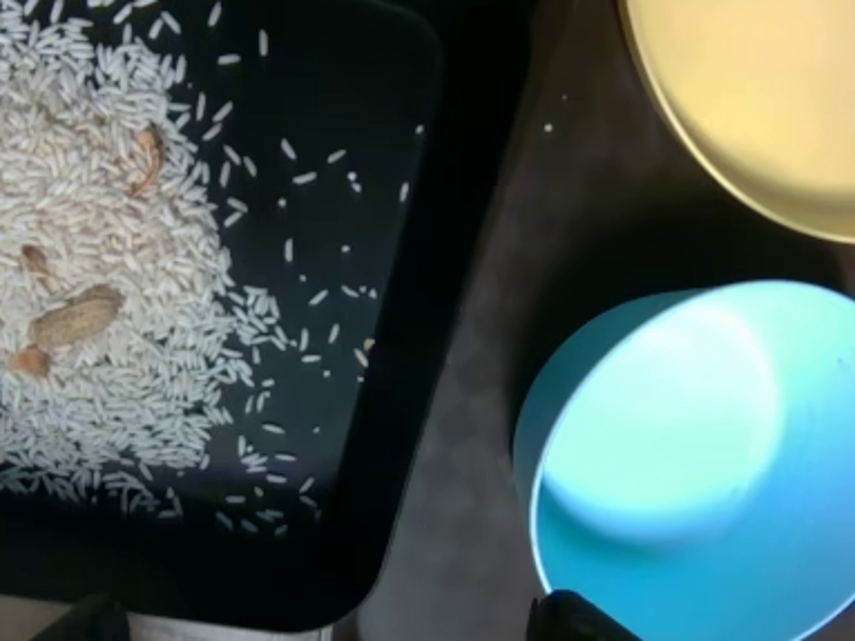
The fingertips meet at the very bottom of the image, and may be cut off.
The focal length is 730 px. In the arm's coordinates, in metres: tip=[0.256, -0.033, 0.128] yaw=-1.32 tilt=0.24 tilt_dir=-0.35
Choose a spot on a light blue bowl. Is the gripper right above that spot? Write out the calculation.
Light blue bowl: at (724, 438)
Where the gripper would land: (261, 371)
Gap right in the picture ≈ 0.158 m
Gap up in the picture ≈ -0.026 m
Picture right, in the arm's axes = (cos(yaw), sin(yaw)) = (cos(-1.32), sin(-1.32)) = (0.248, -0.969)
Picture up, in the arm's axes = (-sin(yaw), cos(yaw)) = (0.969, 0.248)
Move = gap right × picture right + gap up × picture up = 0.158 × (0.248, -0.969) + (-0.026) × (0.969, 0.248) = (0.014, -0.160) m
Target = tip + move = (0.256, -0.033) + (0.014, -0.160) = (0.270, -0.193) m
Distance to move = √(0.014² + (-0.160)²) = 0.161 m
Lined up (within 0.02 m)? 0.161 ≥ 0.02, so no
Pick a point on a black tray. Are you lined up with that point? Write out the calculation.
Black tray: at (400, 41)
Where the gripper would land: (261, 371)
Gap right in the picture ≈ 0.040 m
Gap up in the picture ≈ 0.096 m
Picture right, in the arm's axes = (cos(yaw), sin(yaw)) = (cos(-1.32), sin(-1.32)) = (0.248, -0.969)
Picture up, in the arm's axes = (-sin(yaw), cos(yaw)) = (0.969, 0.248)
Move = gap right × picture right + gap up × picture up = 0.040 × (0.248, -0.969) + 0.096 × (0.969, 0.248) = (0.103, -0.015) m
Target = tip + move = (0.256, -0.033) + (0.103, -0.015) = (0.359, -0.048) m
Distance to move = √(0.103² + (-0.015)²) = 0.104 m
Lined up (within 0.02 m)? 0.104 ≥ 0.02, so no
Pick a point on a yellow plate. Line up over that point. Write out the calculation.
Yellow plate: at (842, 79)
Where the gripper would land: (261, 371)
Gap right in the picture ≈ 0.178 m
Gap up in the picture ≈ 0.091 m
Picture right, in the arm's axes = (cos(yaw), sin(yaw)) = (cos(-1.32), sin(-1.32)) = (0.248, -0.969)
Picture up, in the arm's axes = (-sin(yaw), cos(yaw)) = (0.969, 0.248)
Move = gap right × picture right + gap up × picture up = 0.178 × (0.248, -0.969) + 0.091 × (0.969, 0.248) = (0.132, -0.150) m
Target = tip + move = (0.256, -0.033) + (0.132, -0.150) = (0.388, -0.183) m
Distance to move = √(0.132² + (-0.150)²) = 0.200 m
Lined up already (within 0.02 m)? 0.200 ≥ 0.02, so no
